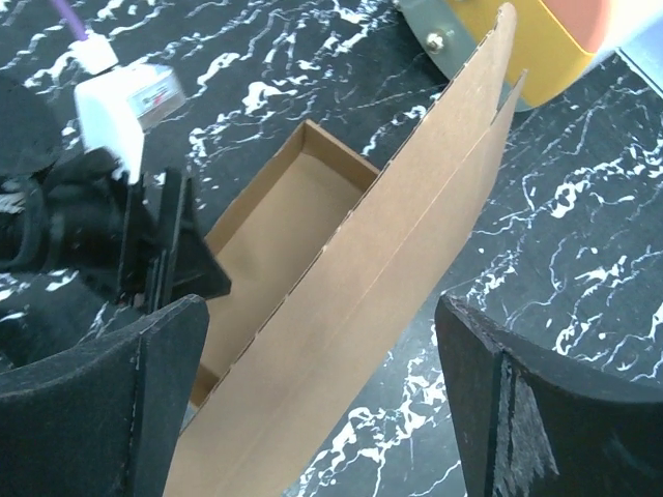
Give the depth of the point at (585, 347) relative to the camera. Give it in millimeters. Leave out the unit. 457
How far is the point at (607, 276) from where the picture was taken, in millimeters? Leave out the unit. 469
Checking: how far is the point at (89, 99) from the point at (358, 100), in millimeters? Leave out the unit. 290
Which one is closer to the lens, the point at (507, 262) or the point at (569, 466), in this image? point at (569, 466)
Identify the one closer to the camera: the point at (89, 99) or the point at (633, 350). point at (89, 99)
